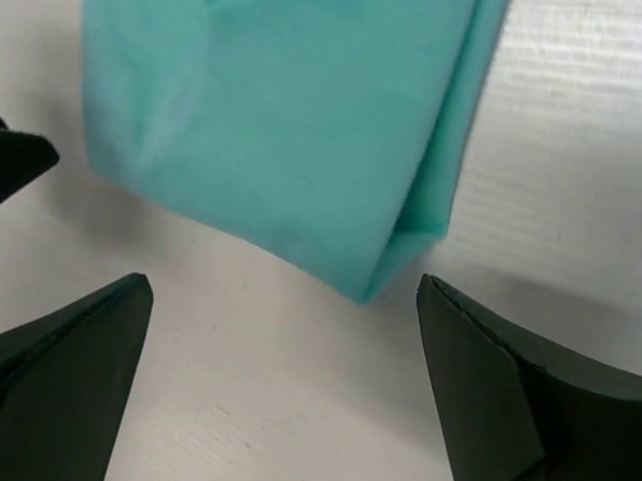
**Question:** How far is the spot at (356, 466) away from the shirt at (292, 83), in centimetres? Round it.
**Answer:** 19 centimetres.

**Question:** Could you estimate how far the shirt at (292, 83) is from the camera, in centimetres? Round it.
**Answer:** 21 centimetres.

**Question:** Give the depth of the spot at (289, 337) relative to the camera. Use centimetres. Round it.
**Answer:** 26 centimetres.

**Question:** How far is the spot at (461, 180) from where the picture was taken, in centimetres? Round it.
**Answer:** 20 centimetres.

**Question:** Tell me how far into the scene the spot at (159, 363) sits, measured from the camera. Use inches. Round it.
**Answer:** 12 inches.

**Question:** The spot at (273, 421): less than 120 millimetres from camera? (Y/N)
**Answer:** N.

